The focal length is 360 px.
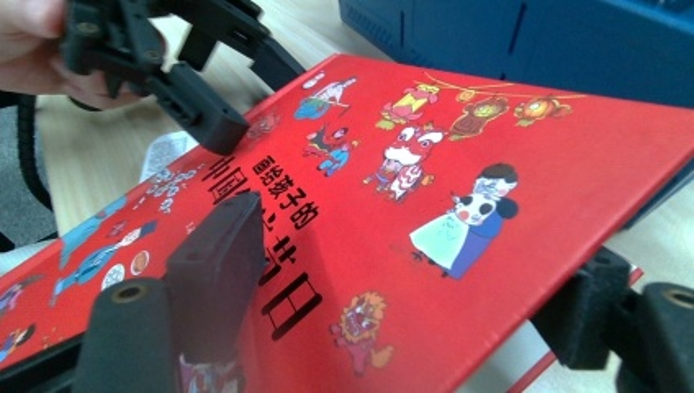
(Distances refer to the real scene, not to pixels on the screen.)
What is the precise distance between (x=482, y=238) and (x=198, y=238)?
0.06 meters

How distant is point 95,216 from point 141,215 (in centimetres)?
3.7

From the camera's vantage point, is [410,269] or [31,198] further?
[31,198]

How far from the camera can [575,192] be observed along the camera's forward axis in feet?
0.22

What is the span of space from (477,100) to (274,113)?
0.362 feet

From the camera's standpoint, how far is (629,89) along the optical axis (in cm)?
13.1

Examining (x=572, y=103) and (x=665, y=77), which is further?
(x=665, y=77)

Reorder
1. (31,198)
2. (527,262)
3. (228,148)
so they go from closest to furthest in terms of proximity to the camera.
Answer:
1. (527,262)
2. (228,148)
3. (31,198)

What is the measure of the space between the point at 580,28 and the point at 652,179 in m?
0.10

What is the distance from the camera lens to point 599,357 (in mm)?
68

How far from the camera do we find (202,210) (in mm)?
135

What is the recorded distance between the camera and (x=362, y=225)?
0.09 metres

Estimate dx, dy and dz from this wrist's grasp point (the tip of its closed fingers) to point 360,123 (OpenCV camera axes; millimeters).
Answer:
(-4, -32, 14)

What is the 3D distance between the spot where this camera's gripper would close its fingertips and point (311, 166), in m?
0.03

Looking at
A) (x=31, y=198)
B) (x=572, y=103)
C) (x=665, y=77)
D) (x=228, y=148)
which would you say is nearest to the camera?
(x=572, y=103)

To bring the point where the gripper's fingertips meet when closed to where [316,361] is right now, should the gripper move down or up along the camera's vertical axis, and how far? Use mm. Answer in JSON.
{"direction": "down", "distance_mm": 24}

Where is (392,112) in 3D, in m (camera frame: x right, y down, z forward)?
(0.016, -0.029, 0.122)

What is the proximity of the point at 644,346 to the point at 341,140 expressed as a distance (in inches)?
3.67

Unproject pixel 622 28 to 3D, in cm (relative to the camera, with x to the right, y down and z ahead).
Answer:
(9.7, -5.8, 12.3)

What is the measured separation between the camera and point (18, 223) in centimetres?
109.5

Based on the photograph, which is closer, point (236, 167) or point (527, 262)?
point (527, 262)

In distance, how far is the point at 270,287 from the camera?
0.08 meters

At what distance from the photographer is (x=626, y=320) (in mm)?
62

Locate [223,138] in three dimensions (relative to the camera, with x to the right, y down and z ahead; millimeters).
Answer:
(-55, -25, 158)

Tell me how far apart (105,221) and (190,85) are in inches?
3.16

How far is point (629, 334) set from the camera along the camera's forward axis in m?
0.06

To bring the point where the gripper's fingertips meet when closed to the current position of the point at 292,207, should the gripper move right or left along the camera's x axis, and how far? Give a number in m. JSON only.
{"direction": "left", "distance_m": 0.024}
